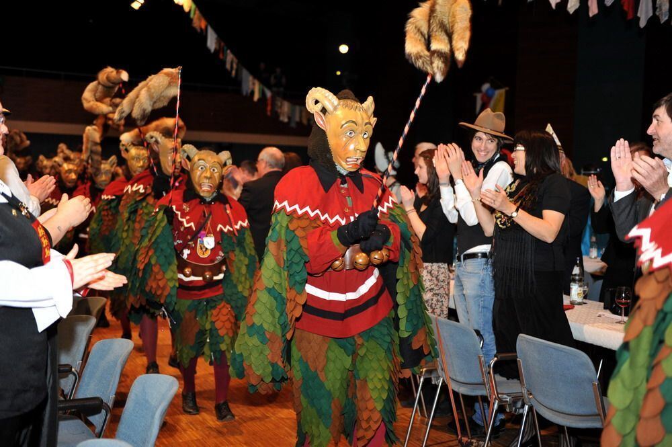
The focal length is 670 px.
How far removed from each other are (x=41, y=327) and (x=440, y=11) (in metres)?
1.88

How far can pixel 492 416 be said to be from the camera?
3191 mm

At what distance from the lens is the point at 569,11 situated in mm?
5203

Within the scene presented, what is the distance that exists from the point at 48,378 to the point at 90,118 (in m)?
12.8

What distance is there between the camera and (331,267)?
2.78 metres

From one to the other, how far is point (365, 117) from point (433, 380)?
1.73 meters

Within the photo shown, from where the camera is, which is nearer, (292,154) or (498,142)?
(498,142)

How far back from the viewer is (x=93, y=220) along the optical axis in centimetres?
619

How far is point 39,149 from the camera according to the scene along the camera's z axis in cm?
1362

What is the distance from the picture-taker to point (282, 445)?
390 centimetres

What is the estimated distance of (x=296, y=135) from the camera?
15.6m

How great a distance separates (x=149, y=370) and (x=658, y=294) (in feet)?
14.5

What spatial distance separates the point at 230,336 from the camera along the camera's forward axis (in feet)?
14.0

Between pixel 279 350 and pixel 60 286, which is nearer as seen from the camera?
pixel 60 286

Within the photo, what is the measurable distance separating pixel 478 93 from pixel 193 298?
7206 mm

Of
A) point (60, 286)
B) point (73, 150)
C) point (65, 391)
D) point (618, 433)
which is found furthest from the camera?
point (73, 150)

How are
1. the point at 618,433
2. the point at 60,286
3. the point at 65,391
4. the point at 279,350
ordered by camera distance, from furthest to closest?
1. the point at 65,391
2. the point at 279,350
3. the point at 60,286
4. the point at 618,433

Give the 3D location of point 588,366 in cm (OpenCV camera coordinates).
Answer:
(100, 57, 266)

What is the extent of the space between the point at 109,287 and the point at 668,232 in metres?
1.73

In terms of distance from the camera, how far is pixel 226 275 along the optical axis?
14.2 feet

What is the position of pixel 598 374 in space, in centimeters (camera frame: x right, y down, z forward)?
(136, 78, 347)

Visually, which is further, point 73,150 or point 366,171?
point 73,150

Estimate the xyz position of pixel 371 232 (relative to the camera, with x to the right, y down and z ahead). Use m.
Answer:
(0.14, 0.04, 2.57)
